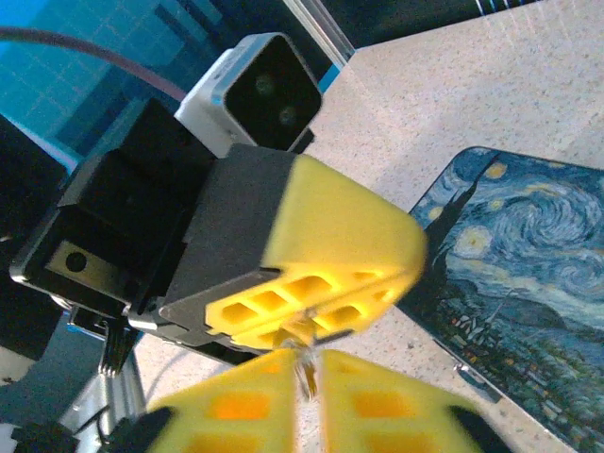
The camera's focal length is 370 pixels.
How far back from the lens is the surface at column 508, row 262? about 20.5 centimeters
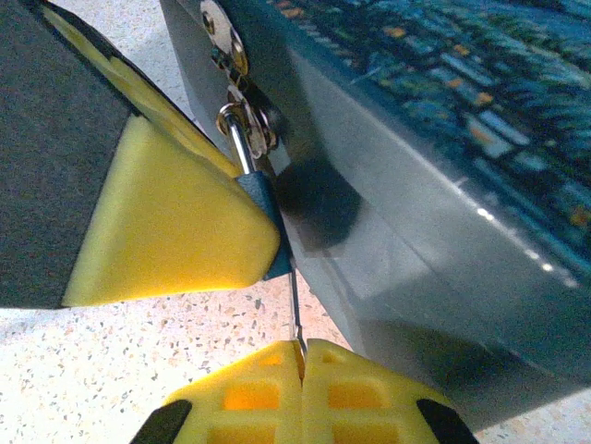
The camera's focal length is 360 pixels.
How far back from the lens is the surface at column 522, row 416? about 11.8 centimeters
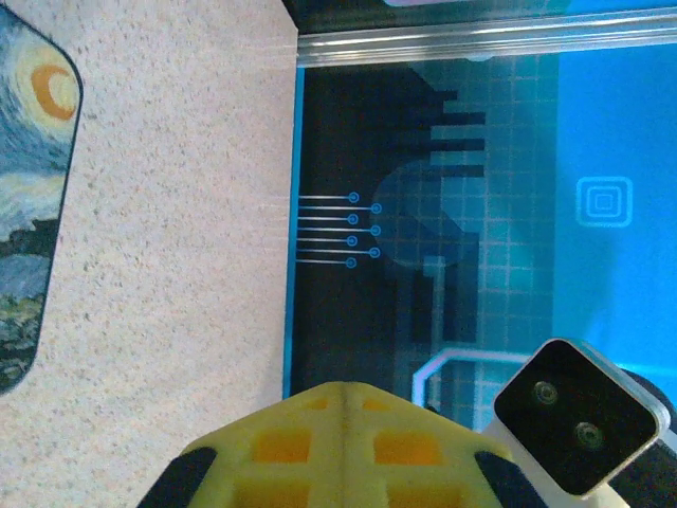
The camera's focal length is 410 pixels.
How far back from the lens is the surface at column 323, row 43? about 68.9 centimeters
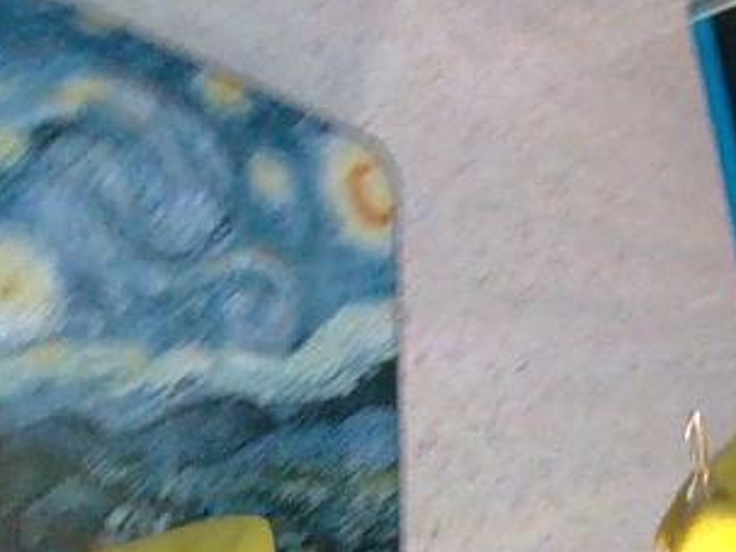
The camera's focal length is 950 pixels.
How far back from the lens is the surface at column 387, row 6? about 43.3 centimeters
